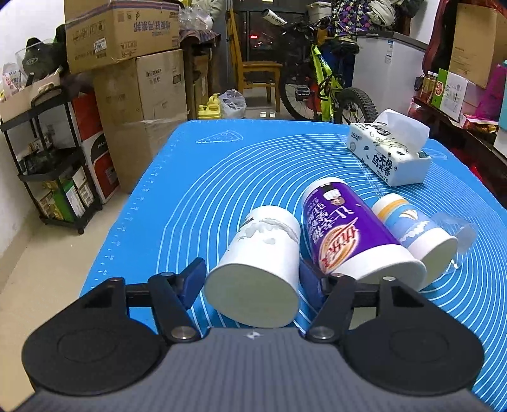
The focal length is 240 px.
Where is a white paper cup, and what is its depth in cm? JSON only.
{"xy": [252, 285], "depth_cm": 12.4}
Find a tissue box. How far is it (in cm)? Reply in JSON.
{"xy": [375, 146], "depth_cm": 31.6}
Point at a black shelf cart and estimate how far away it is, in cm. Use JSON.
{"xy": [71, 156], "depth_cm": 71.2}
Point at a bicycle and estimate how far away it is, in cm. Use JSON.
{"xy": [312, 92], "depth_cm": 108.5}
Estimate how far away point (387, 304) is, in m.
0.071
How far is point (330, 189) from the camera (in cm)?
19.6
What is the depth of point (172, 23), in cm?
74.7
